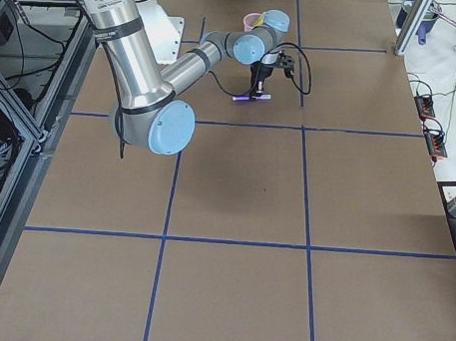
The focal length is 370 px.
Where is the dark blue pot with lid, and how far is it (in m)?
(428, 25), 1.650 m
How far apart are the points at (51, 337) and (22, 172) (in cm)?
137.5
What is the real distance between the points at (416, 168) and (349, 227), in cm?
31.0
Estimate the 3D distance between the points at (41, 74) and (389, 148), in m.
2.154
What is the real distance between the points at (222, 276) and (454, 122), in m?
1.046
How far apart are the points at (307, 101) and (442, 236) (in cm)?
58.7
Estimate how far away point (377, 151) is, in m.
1.190
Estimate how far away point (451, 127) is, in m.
1.370
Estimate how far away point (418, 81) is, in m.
1.495
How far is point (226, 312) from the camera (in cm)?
91.5
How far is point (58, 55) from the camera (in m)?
2.469
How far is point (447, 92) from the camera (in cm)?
146.9
